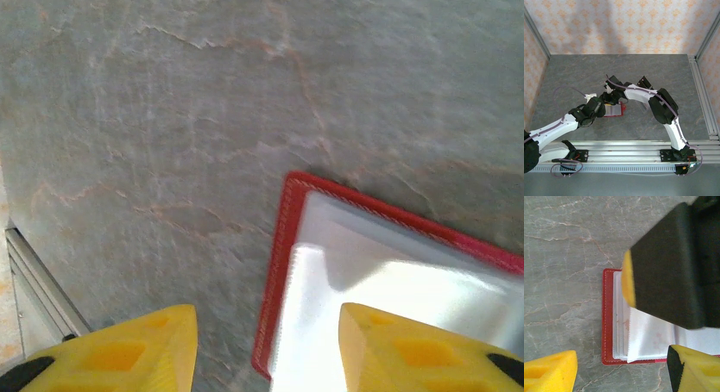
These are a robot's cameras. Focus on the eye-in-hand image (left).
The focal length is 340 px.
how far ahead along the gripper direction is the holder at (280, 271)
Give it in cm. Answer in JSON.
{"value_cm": 4.4}
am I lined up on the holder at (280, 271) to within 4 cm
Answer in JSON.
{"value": true}
